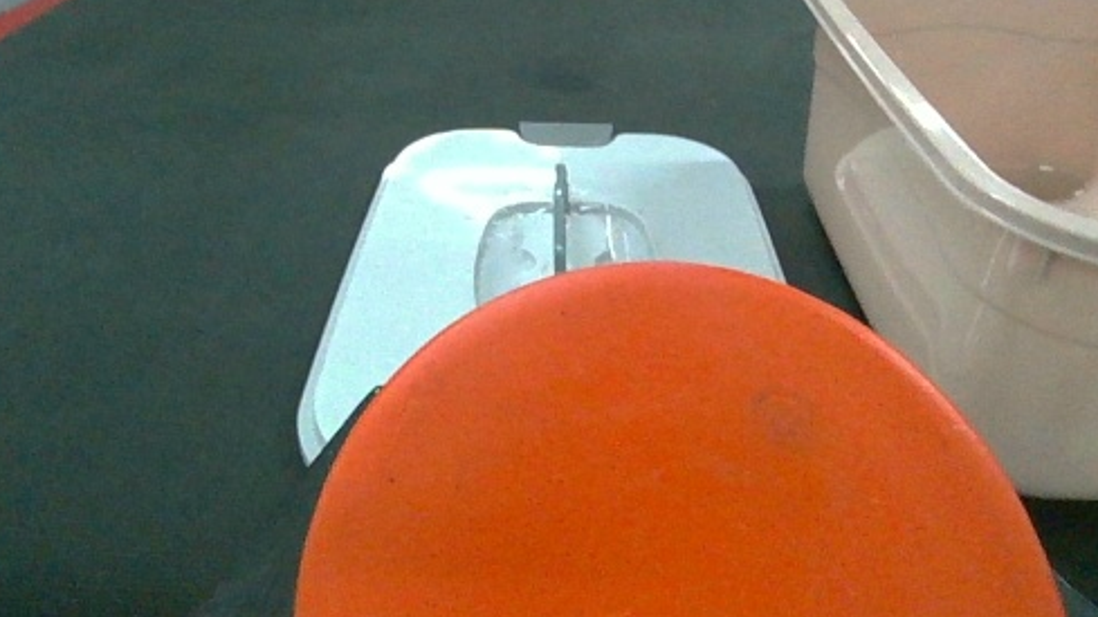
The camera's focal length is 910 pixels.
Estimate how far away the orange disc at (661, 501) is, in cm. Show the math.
Actual span ~ 5.0 cm
Edges: (319, 501), (1020, 501)
Span in pixels = 1020 - 319 = 701 px
Depth = focal length * actual span / span in pixels = 910 * 5.0 / 701 = 6.5 cm
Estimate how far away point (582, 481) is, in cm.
6.4
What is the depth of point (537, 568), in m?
0.063
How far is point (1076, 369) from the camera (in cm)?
31.1
